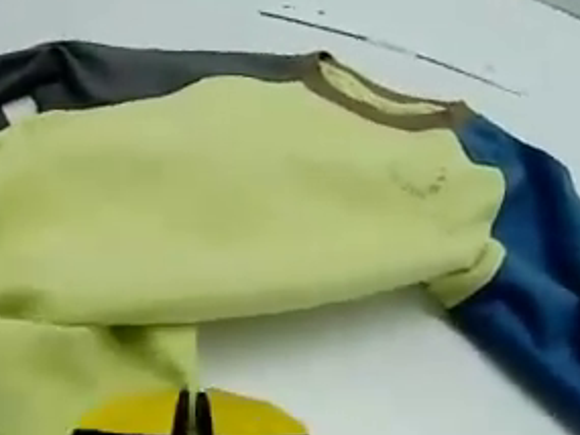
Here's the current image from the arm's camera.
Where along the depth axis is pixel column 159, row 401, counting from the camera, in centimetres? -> Estimated at 9.7 centimetres.
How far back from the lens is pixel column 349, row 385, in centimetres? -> Around 15.5 centimetres.
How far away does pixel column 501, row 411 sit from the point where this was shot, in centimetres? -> About 15.0 centimetres from the camera.
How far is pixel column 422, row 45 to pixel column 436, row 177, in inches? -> Approximately 9.8 inches.
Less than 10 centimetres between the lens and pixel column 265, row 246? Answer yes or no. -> No.
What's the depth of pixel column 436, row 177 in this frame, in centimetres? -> Roughly 23.2 centimetres from the viewpoint.
